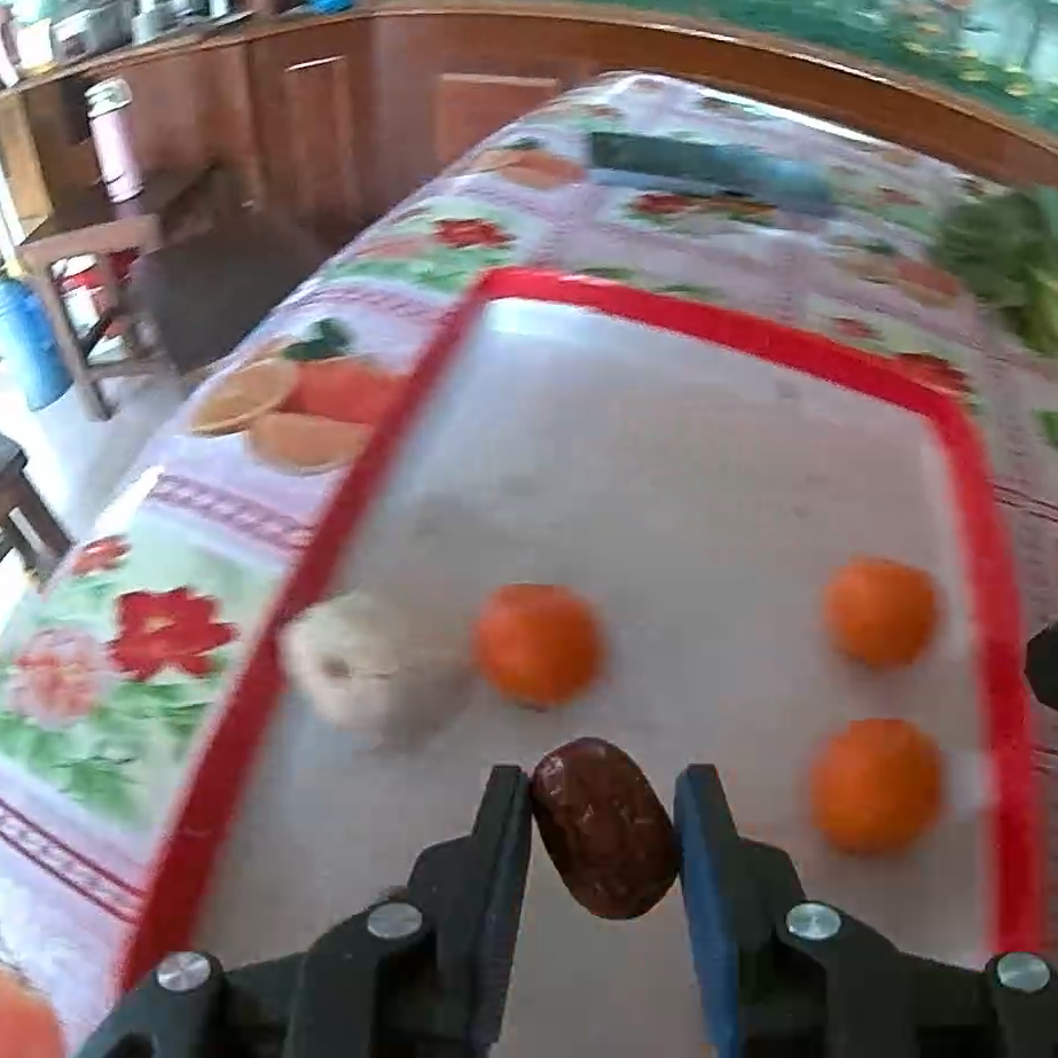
> If the robot picked up the pale garlic-like bulb, would it need to carry it left or right to reach the white tray near 686,464?
Right.
> In terms of the image's left and right, which way does the dark phone go to reach the pale garlic-like bulb?
Left.
> In camera depth, does carrying the pale garlic-like bulb to the white tray near 686,464 take it farther from the lens or closer to the lens?
Farther.
